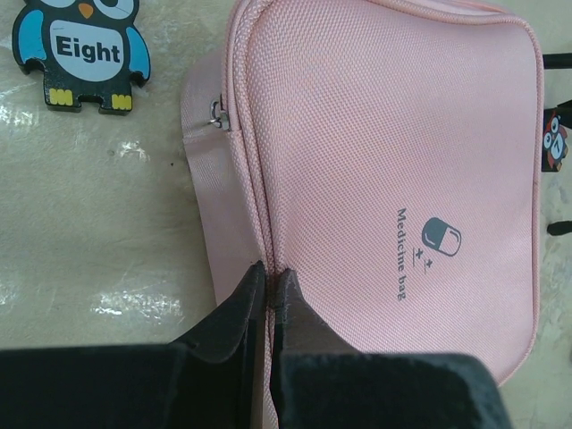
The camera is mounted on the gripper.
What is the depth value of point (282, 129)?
13 cm
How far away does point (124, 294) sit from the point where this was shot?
20 cm
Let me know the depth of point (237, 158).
13 cm
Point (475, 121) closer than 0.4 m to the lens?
Yes
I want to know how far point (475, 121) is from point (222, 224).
15 cm
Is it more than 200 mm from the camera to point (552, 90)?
Yes
